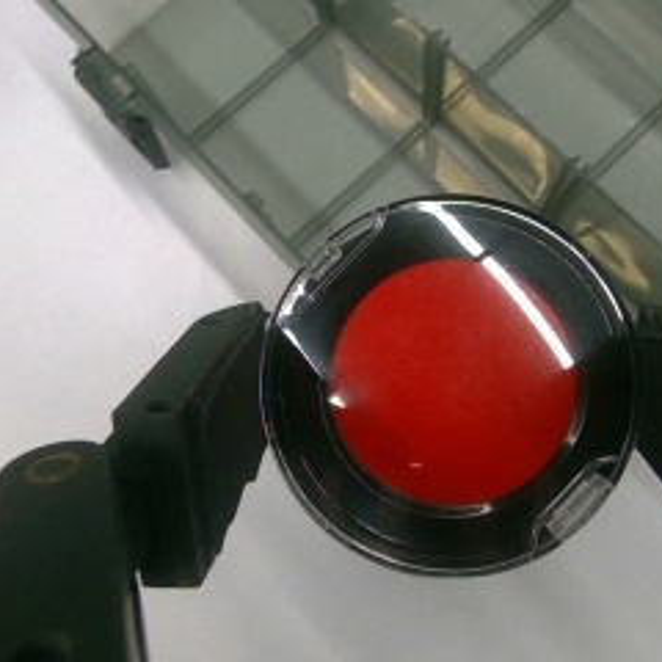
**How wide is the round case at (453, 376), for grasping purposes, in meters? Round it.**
0.06 m

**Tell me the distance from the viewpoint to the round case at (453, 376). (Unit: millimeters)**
90 mm

